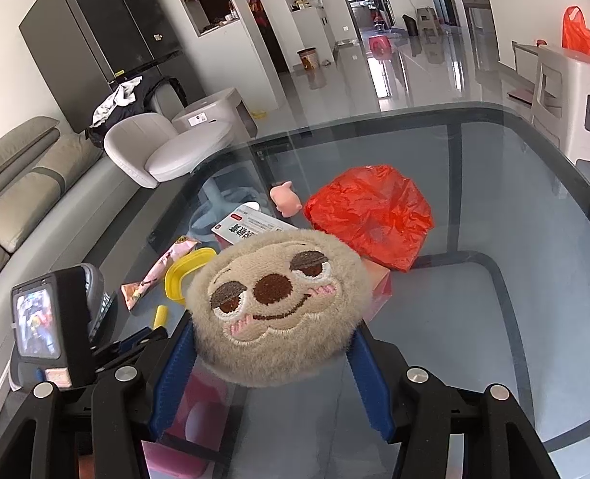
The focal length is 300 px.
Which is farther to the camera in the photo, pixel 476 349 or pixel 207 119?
pixel 207 119

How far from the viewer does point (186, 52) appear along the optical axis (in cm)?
196.2

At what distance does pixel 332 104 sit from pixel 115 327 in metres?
2.347

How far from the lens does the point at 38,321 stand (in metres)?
0.126

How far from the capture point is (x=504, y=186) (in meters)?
0.315

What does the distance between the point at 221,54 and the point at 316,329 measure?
8.164ft

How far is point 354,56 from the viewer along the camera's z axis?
3646mm

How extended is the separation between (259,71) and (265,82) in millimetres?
106

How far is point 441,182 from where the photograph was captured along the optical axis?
362 mm

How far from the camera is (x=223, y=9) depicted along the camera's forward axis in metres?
2.018

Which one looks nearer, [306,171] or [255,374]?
[255,374]

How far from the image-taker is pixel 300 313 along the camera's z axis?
0.099m

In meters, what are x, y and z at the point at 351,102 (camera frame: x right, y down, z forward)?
(0.473, -1.111, 2.185)

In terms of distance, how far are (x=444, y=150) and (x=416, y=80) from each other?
8.059 ft

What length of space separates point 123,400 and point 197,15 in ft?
9.113

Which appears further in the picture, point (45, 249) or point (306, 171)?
point (45, 249)

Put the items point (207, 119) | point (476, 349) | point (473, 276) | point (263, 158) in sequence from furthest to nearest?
point (207, 119), point (263, 158), point (473, 276), point (476, 349)

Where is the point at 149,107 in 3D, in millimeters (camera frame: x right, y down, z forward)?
(-639, -602, 1114)

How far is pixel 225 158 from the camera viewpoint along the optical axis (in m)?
0.627

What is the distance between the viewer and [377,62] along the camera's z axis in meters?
3.097

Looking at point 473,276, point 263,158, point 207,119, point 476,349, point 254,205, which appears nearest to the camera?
point 476,349

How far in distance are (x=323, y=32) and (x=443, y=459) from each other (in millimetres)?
4363

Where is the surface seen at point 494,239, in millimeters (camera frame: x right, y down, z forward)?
(215, -2, 264)
